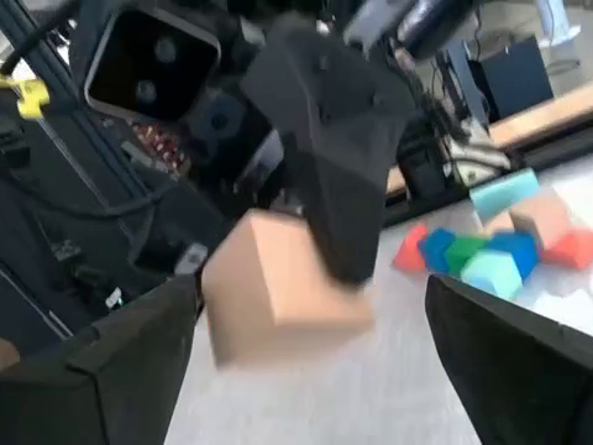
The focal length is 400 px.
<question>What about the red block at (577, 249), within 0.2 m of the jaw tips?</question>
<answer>No.</answer>
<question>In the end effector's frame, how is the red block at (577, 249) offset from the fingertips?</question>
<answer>Right: 0.221 m, then down: 0.072 m, then forward: 0.183 m.</answer>
